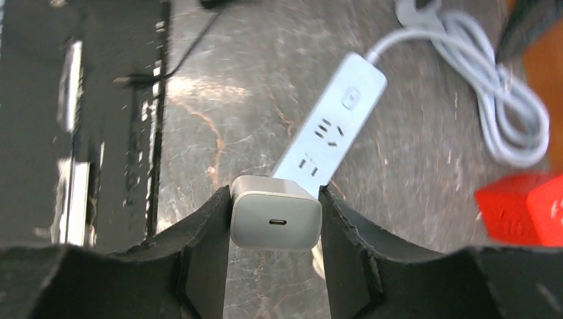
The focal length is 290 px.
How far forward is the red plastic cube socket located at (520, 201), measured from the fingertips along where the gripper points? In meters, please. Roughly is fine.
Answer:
0.05 m.
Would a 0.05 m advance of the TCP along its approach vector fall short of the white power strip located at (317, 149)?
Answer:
Yes.
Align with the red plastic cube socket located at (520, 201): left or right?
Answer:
Right.
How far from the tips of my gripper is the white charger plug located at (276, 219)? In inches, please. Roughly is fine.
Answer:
1 in.
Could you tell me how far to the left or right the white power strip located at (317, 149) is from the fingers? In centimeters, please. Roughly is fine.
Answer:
3 cm to the right.
